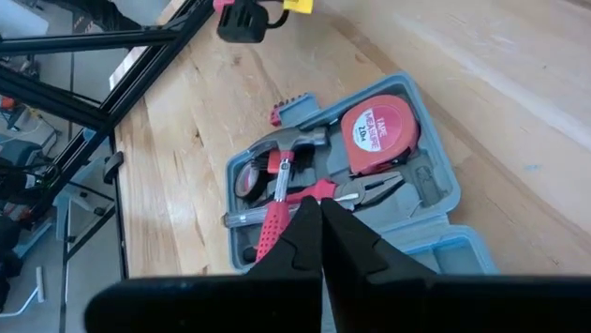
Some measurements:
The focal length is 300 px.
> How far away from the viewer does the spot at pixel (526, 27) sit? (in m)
0.230 m
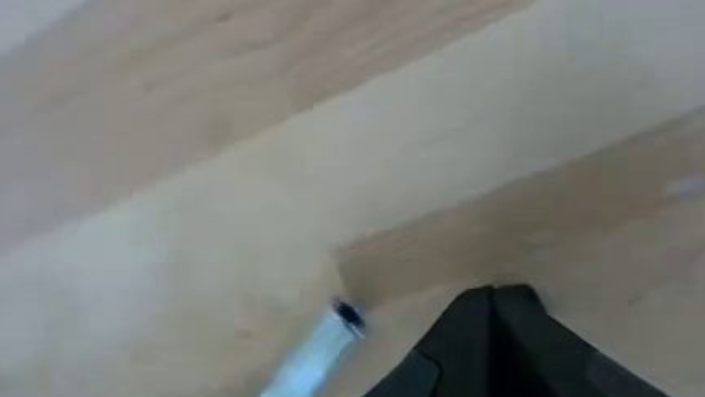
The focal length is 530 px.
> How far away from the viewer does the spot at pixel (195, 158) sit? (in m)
0.126 m
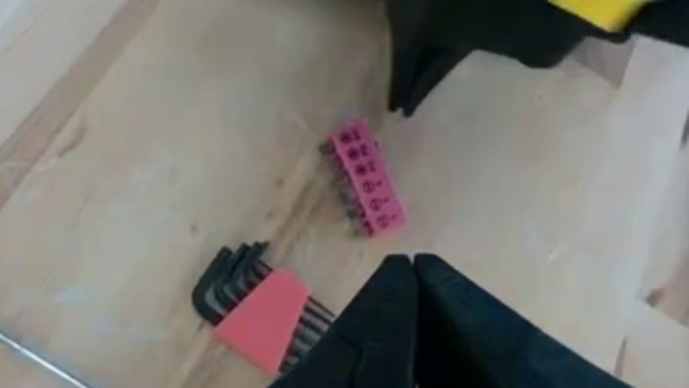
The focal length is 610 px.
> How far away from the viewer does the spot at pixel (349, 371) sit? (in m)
0.064 m
